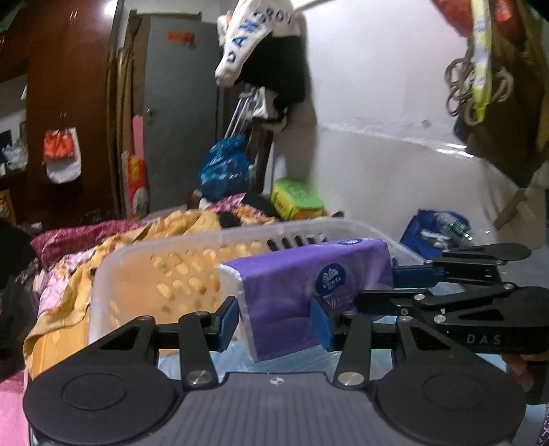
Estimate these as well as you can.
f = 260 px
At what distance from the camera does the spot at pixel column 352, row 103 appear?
91.0 cm
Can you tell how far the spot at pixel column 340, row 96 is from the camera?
95.4 cm
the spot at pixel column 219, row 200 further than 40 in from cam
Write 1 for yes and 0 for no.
1
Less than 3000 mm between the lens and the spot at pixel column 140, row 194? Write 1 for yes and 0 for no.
1
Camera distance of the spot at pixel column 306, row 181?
129.1 cm
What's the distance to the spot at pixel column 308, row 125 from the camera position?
117.5 cm
